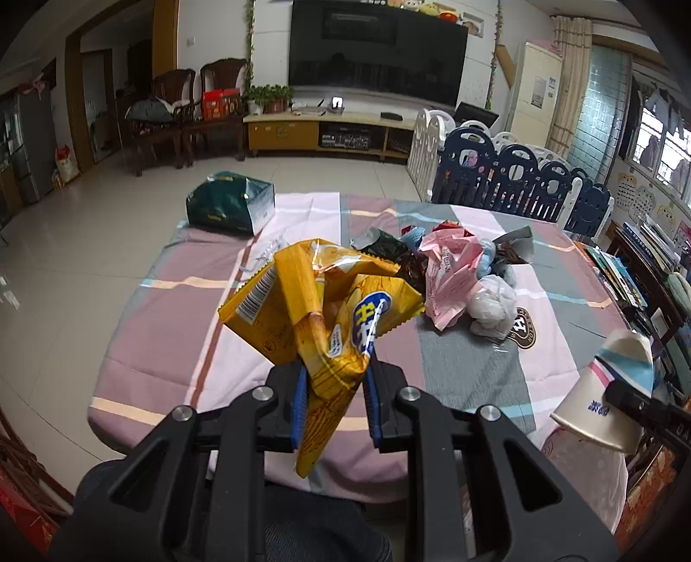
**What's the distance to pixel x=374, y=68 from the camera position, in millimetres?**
1898 mm

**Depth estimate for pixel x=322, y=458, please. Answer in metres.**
0.195 m

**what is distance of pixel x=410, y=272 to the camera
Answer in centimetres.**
36.6 cm

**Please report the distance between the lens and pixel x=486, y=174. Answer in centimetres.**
138.2 cm

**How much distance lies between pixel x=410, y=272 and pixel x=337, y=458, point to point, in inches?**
10.3 in

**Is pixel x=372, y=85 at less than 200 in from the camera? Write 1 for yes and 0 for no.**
1

